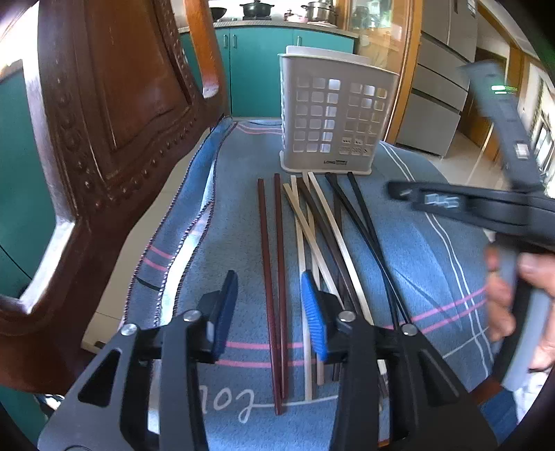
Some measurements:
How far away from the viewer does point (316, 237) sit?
about 203 mm

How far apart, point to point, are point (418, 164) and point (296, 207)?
about 260 mm

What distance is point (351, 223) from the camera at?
about 216 mm

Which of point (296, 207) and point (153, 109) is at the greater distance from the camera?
point (296, 207)

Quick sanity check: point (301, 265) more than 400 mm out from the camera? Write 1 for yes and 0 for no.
0

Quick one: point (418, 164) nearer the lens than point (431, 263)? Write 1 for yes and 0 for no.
0

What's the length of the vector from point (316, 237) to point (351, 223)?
about 47 mm

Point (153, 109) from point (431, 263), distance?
about 304 mm

